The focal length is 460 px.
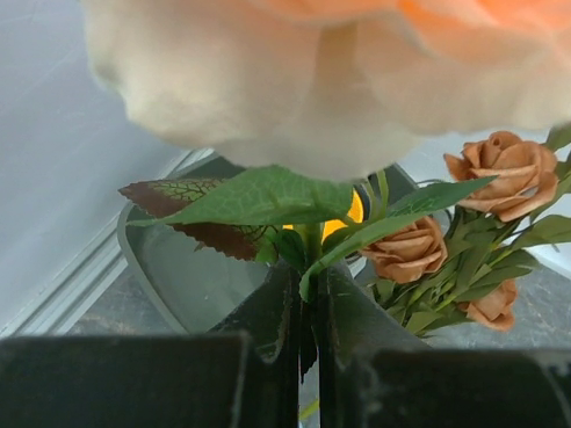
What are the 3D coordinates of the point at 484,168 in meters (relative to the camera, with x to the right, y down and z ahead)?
(0.100, -0.023, 0.222)

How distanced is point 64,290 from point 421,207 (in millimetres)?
498

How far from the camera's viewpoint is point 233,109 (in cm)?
6.9

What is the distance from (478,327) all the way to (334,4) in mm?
587

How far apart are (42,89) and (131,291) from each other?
0.234 metres

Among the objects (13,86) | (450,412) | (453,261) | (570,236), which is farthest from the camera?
(13,86)

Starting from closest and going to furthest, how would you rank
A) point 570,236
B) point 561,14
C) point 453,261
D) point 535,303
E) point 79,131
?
point 561,14, point 570,236, point 453,261, point 79,131, point 535,303

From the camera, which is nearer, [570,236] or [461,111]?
[461,111]

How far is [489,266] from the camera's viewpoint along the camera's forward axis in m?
0.235

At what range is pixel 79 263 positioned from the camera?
53.9cm

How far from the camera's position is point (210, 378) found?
33 mm

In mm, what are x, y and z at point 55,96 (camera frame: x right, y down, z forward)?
(-197, -101, 398)

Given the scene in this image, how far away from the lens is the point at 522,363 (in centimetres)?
3.2

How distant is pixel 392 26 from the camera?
62mm

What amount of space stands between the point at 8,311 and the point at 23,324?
2.1 centimetres

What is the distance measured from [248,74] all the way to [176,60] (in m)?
0.011

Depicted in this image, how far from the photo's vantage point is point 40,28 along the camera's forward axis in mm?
345

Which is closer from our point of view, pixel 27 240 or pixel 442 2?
pixel 442 2

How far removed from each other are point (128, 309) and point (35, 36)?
285 millimetres

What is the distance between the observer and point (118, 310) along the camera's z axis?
504 millimetres

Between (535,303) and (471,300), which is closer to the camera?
(471,300)

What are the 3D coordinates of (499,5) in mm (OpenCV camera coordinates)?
(29, -29, 59)

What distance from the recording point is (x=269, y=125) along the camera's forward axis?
7.1cm
